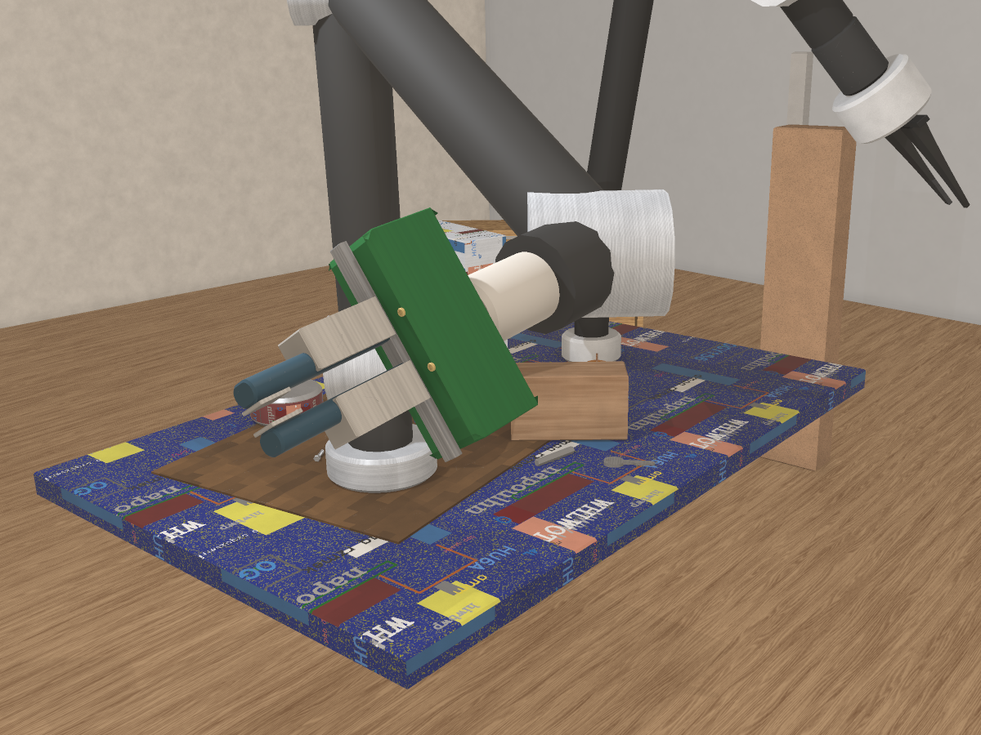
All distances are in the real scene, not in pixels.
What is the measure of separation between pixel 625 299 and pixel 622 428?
466 millimetres

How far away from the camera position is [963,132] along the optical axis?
385.0 centimetres

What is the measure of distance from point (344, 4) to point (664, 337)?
0.813m

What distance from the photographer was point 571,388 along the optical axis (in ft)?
3.703

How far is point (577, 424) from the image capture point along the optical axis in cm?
114.1

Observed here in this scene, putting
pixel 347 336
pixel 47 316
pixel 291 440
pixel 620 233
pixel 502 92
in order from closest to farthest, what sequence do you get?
pixel 291 440
pixel 347 336
pixel 620 233
pixel 502 92
pixel 47 316

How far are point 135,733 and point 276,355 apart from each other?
2.142m

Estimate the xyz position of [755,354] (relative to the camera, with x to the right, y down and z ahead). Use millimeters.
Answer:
(361, -17, 1436)

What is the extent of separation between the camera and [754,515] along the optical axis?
2.477 meters

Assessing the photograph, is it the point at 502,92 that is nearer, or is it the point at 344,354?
the point at 344,354

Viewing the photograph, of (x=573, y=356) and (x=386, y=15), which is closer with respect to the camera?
(x=386, y=15)

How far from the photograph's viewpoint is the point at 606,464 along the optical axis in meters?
1.083

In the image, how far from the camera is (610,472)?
107.0 centimetres

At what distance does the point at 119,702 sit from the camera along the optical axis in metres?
1.837

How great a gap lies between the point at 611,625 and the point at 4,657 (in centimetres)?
114.8

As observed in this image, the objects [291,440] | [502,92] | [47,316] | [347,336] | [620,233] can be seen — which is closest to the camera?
[291,440]

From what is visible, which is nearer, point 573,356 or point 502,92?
point 502,92

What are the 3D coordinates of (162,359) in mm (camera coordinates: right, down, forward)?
(-1174, -28, 3770)

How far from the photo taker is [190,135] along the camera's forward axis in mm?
4592

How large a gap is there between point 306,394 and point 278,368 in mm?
690

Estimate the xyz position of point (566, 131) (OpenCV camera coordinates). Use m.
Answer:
(0.384, -1.186, 5.301)

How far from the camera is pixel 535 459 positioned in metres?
1.088

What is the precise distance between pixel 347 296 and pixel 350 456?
0.449m
